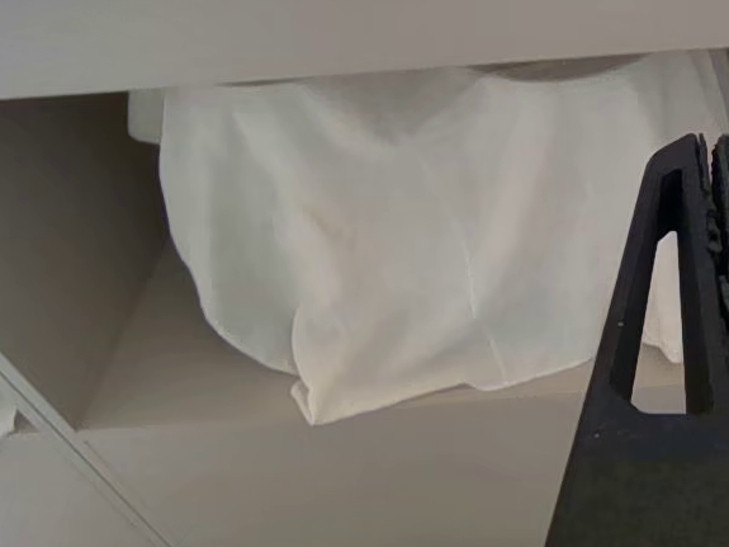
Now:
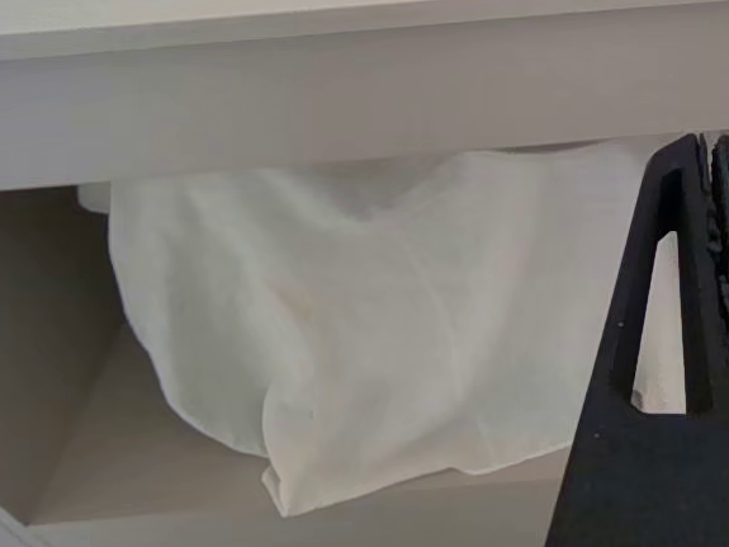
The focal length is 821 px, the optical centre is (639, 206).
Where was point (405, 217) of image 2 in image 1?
[428, 143]
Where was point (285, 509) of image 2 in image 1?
[313, 418]
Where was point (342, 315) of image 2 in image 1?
[369, 236]
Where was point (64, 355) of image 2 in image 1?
[107, 281]
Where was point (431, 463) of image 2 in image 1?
[447, 379]
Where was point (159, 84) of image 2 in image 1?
out of view
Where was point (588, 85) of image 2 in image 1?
[597, 3]
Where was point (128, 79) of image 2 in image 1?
out of view
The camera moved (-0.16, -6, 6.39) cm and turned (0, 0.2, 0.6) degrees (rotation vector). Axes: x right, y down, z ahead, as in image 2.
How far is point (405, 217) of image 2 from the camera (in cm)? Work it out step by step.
In image 1: (428, 143)
Lens distortion: small
Without the rotation = (428, 143) rotated by (0, -0.2, -0.6) degrees = (424, 145)
Parallax in y = 145 - 217 = -72 px
Pixels from centre = 145 - 206 = -61 px
Depth = (focal length * move down - pixels from centre * move ahead) / parallax = (821 * (-6) - (-61) * 6.39) / (-72) = (-4926 - (-389.79)) / (-72) = -4536.21 / (-72) = 63.0 cm
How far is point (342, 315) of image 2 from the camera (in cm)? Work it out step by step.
In image 1: (369, 236)
Lens distortion: small
Without the rotation = (369, 236) rotated by (0, -0.2, -0.6) degrees = (366, 239)
Parallax in y = 239 - 315 = -76 px
Pixels from centre = 239 - 206 = 33 px
Depth = (focal length * move down - pixels from centre * move ahead) / parallax = (821 * (-6) - 33 * 6.39) / (-76) = (-4926 - 210.87) / (-76) = -5136.87 / (-76) = 67.6 cm
